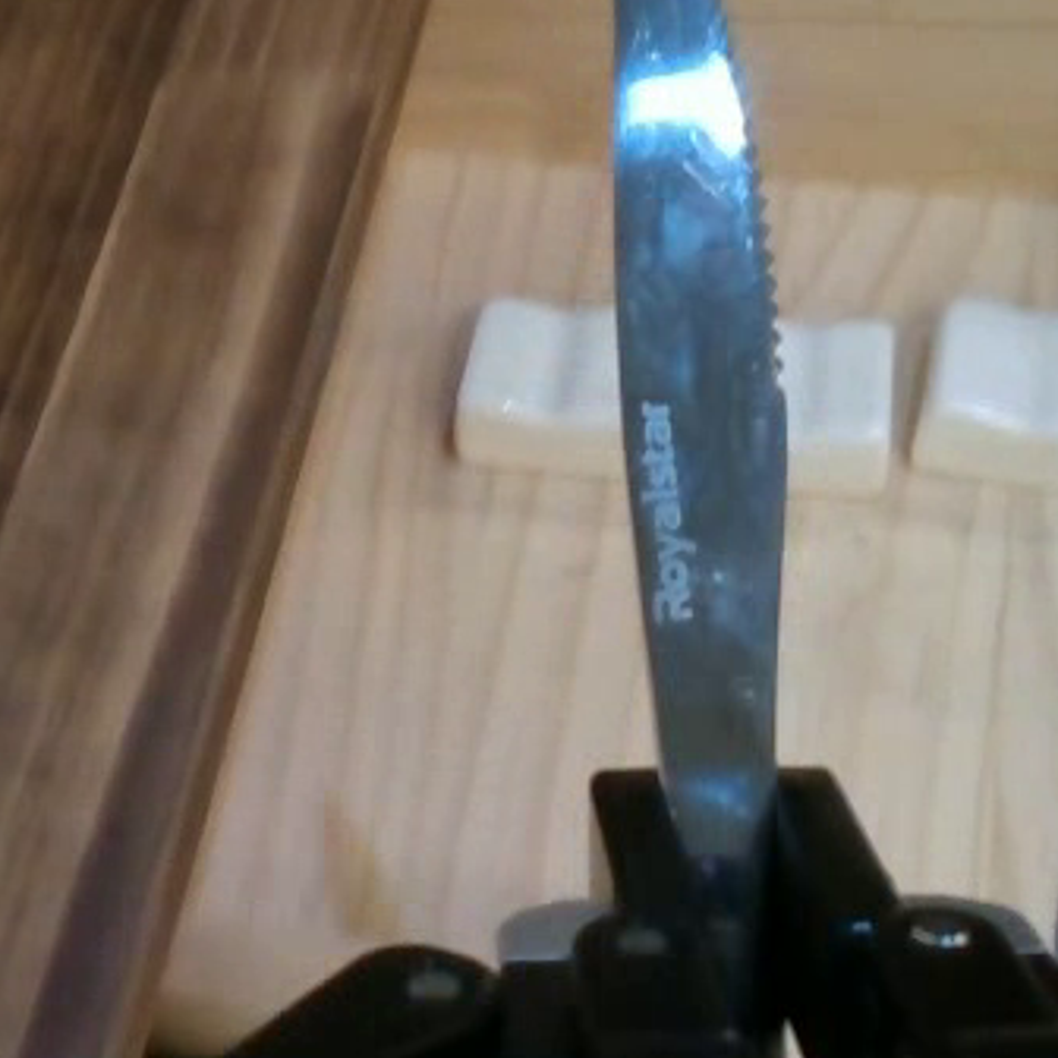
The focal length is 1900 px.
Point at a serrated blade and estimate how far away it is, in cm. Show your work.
Location: (700, 369)
Edges: (623, 380), (776, 367)
Span in the image = √((776 − 623)² + (380 − 367)²) = 154 px
Real span ≈ 1.4 cm
Distance = focal length × real span ÷ span in the image = 1900 × 1.4 ÷ 154 = 17.3 cm
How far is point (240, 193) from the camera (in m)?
0.396
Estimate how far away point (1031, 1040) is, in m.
0.115
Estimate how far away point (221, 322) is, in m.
0.379
